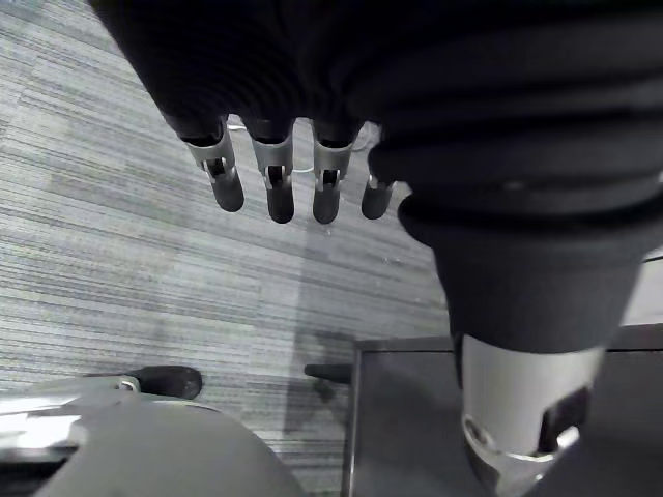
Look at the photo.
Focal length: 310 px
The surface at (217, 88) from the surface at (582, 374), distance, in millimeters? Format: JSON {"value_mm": 104}
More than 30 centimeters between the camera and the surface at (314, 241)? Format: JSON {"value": true}
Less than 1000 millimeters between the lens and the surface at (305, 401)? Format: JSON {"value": true}
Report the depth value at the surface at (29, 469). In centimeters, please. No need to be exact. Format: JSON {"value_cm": 14}
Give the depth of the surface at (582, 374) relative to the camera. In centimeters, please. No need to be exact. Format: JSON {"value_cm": 6}
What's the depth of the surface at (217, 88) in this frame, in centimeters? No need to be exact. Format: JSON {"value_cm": 8}
